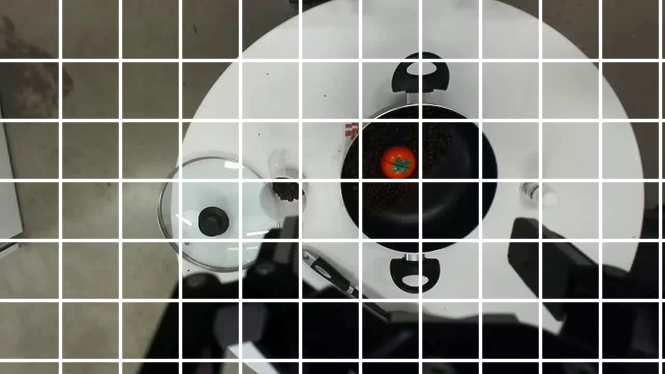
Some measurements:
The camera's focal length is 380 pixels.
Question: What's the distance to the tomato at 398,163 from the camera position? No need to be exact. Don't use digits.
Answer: twenty-seven inches

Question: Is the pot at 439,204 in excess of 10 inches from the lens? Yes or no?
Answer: yes

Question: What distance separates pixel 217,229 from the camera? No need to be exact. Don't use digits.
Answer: twenty-eight inches

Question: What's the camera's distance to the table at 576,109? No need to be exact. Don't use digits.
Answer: twenty-six inches

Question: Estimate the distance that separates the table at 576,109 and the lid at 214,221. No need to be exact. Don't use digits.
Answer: twenty-six inches

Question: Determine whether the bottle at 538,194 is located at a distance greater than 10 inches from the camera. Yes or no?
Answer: yes

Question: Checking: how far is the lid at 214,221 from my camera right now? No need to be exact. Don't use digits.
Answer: twenty-eight inches

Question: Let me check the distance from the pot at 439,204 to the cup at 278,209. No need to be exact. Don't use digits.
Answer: twelve inches

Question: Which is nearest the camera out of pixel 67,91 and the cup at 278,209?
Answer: the cup at 278,209

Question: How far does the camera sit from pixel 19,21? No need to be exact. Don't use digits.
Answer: fifty-six inches

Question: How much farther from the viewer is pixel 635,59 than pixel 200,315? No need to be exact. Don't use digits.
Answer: forty-seven inches

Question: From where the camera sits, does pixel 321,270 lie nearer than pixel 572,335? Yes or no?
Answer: no

